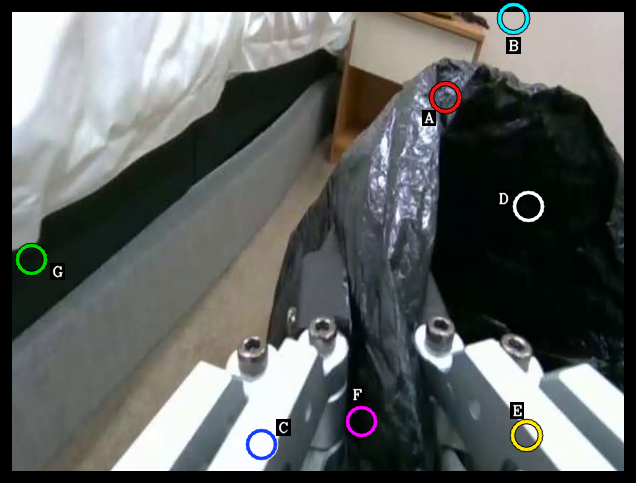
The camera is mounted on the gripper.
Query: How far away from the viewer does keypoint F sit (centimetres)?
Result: Roughly 9.6 cm
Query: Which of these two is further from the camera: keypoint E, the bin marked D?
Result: The bin marked D
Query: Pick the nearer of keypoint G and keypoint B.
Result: Keypoint G
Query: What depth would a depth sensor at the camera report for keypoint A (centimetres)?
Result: Roughly 14.1 cm
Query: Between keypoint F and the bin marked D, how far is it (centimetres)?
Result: Roughly 15.3 cm
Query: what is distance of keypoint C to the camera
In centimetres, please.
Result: Roughly 6.5 cm
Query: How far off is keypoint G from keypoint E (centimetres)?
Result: Roughly 48.1 cm
